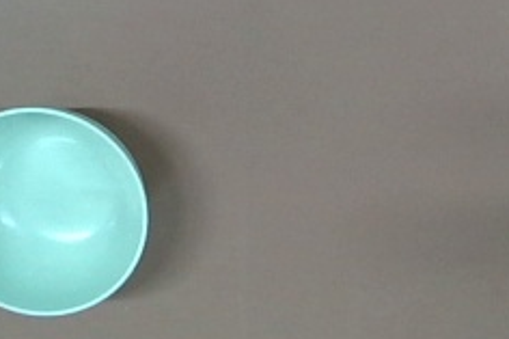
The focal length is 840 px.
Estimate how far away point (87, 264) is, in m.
0.561
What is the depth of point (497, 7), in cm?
54.3
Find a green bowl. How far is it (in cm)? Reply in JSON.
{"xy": [35, 195], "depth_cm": 56.8}
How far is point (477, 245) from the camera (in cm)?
57.2
